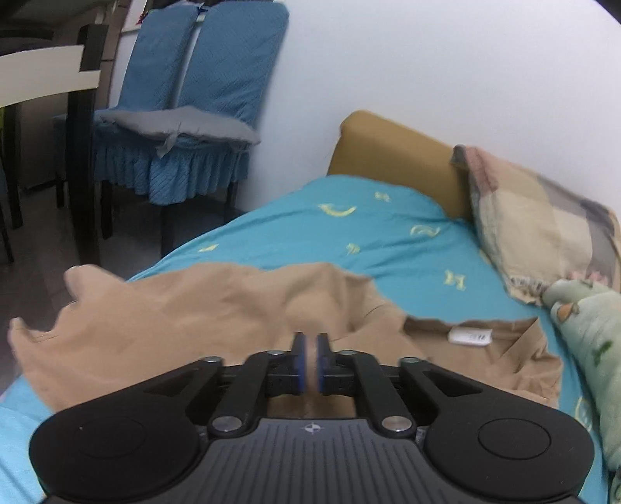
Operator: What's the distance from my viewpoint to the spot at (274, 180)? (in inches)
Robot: It's about 39.2 inches away.
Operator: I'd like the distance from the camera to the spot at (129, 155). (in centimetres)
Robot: Approximately 60.3 centimetres.
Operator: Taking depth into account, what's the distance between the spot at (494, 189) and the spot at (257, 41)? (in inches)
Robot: I get 33.9 inches.
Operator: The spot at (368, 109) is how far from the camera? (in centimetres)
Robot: Estimated at 78.3 centimetres.
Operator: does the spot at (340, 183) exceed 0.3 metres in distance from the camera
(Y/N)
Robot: Y
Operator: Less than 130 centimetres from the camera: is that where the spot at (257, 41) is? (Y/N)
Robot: Y
